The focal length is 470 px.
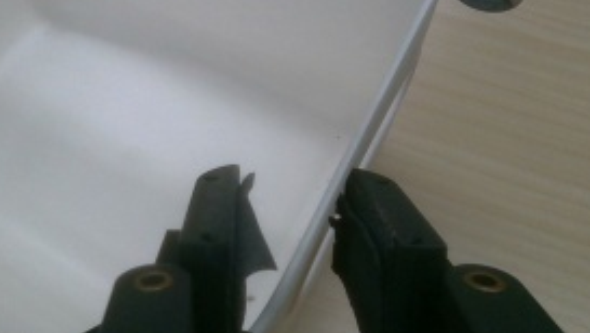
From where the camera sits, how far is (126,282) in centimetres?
6.5

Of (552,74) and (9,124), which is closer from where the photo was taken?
(9,124)

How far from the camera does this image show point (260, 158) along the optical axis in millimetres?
252

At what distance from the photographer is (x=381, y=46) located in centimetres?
23.1

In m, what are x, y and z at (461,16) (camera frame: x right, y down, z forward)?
(0.107, -0.098, 0.319)

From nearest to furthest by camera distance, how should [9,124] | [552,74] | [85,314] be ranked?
[85,314] < [9,124] < [552,74]

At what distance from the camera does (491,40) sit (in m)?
0.31

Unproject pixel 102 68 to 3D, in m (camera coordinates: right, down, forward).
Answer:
(-0.120, -0.061, 0.284)

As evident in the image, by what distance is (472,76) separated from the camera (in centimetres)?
29.6

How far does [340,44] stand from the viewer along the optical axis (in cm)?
24.0

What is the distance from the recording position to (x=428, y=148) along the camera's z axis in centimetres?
27.2

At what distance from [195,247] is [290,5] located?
0.19 meters

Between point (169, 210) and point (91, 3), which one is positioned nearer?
point (169, 210)

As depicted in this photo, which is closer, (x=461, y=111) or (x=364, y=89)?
(x=364, y=89)

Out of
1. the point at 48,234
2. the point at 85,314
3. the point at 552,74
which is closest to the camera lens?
the point at 85,314

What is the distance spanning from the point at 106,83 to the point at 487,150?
22.5cm

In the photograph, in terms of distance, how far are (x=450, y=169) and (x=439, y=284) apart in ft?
0.67

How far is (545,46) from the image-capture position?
1.013ft

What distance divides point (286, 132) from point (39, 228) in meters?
0.14

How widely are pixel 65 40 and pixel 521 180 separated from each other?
28.6cm

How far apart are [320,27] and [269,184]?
0.08 metres

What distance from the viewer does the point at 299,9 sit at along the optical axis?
239 millimetres

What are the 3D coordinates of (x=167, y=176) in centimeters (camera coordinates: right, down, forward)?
(-6.9, 0.5, 24.8)
